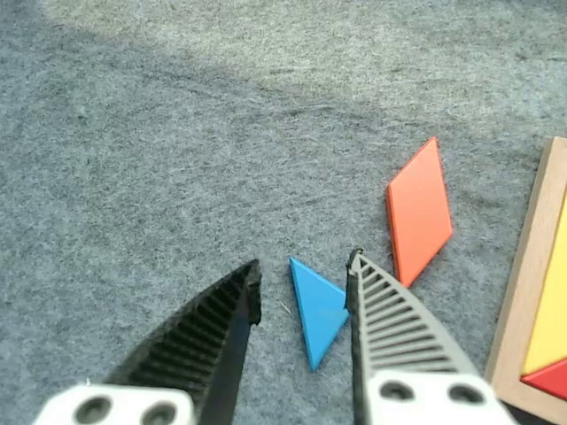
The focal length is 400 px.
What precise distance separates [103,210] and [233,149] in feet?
0.23

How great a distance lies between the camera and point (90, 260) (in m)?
0.19

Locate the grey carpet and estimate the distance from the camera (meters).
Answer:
[134,133], 0.205 meters

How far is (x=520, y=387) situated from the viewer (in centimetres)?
15.5

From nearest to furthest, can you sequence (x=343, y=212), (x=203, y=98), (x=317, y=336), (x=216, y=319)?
(x=216, y=319) → (x=317, y=336) → (x=343, y=212) → (x=203, y=98)

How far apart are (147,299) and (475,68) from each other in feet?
0.65

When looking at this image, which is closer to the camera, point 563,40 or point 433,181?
point 433,181

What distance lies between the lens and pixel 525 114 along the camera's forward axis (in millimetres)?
200

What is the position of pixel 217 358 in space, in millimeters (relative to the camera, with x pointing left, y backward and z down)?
(14, -89, 32)

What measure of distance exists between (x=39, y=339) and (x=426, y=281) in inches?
6.79

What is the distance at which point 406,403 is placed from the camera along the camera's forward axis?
73mm

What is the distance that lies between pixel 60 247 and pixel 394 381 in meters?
0.17

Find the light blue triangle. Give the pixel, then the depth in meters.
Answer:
[319, 305], 0.167 meters

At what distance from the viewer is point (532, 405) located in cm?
15.3

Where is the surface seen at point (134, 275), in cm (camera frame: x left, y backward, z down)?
(6.8, -18.3, 2.9)

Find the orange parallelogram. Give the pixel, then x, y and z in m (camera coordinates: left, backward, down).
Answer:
[418,212], at (-0.060, -0.176, 0.000)

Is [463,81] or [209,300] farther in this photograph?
[463,81]

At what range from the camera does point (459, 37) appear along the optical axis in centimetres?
21.5

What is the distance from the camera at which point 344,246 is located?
0.18 m

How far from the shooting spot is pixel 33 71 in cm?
21.9
